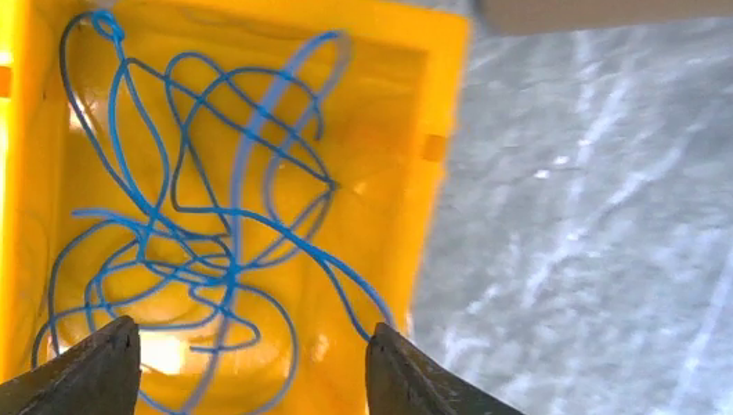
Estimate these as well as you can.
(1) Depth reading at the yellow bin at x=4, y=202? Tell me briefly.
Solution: The estimated depth of the yellow bin at x=4, y=202 from the camera is 13.0 centimetres.
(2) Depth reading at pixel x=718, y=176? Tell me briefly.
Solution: The estimated depth of pixel x=718, y=176 from the camera is 31.5 centimetres.
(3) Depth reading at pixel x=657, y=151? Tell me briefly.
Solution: The estimated depth of pixel x=657, y=151 from the camera is 29.9 centimetres.
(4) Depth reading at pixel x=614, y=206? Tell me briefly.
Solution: The estimated depth of pixel x=614, y=206 from the camera is 29.6 centimetres.
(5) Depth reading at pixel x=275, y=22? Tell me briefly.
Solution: The estimated depth of pixel x=275, y=22 from the camera is 15.1 centimetres.
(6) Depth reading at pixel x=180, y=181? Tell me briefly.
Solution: The estimated depth of pixel x=180, y=181 from the camera is 21.7 centimetres.
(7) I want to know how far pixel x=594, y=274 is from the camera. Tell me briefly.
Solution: The distance from the camera to pixel x=594, y=274 is 29.9 centimetres.
